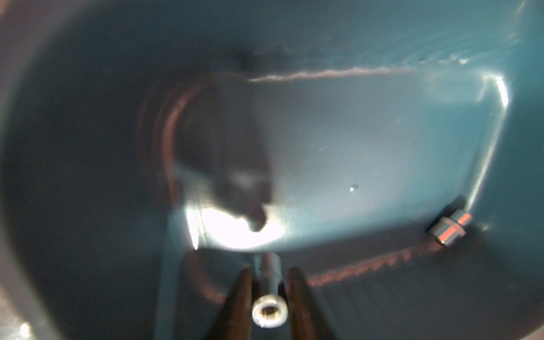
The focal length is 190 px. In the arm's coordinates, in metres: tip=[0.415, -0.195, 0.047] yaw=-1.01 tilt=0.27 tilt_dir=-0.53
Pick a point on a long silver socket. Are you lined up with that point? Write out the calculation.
Long silver socket: pixel (269, 306)
Where the gripper would land: (269, 277)
Error right in the image: about -0.003 m
Error up in the image: about -0.003 m
Image right, in the arm's axes = (cos(yaw), sin(yaw)) = (cos(-1.01), sin(-1.01)) = (0.532, -0.847)
Image up, in the arm's axes = (-sin(yaw), cos(yaw)) = (0.847, 0.532)
Move = error right * image right + error up * image up = -0.003 * (0.532, -0.847) + (-0.003) * (0.847, 0.532) = (-0.004, 0.001) m
New position = tip + move = (0.415, -0.195) + (-0.004, 0.001) = (0.411, -0.194) m
Length of the move = sqrt((-0.004)^2 + 0.001^2) = 0.004 m
Lined up (within 0.02 m)? 0.004 < 0.02, so yes
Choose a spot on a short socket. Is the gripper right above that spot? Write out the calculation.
Short socket: pixel (448, 228)
Where the gripper would land: (269, 277)
Error right in the image: about 0.148 m
Error up in the image: about -0.013 m (as if seen from straight overhead; perspective puts the point's pixel above the landing spot)
Image right, in the arm's axes = (cos(yaw), sin(yaw)) = (cos(-1.01), sin(-1.01)) = (0.532, -0.847)
Image up, in the arm's axes = (-sin(yaw), cos(yaw)) = (0.847, 0.532)
Move = error right * image right + error up * image up = 0.148 * (0.532, -0.847) + (-0.013) * (0.847, 0.532) = (0.068, -0.132) m
New position = tip + move = (0.415, -0.195) + (0.068, -0.132) = (0.483, -0.327) m
Length of the move = sqrt(0.068^2 + (-0.132)^2) = 0.148 m
Lined up (within 0.02 m)? 0.148 >= 0.02, so no
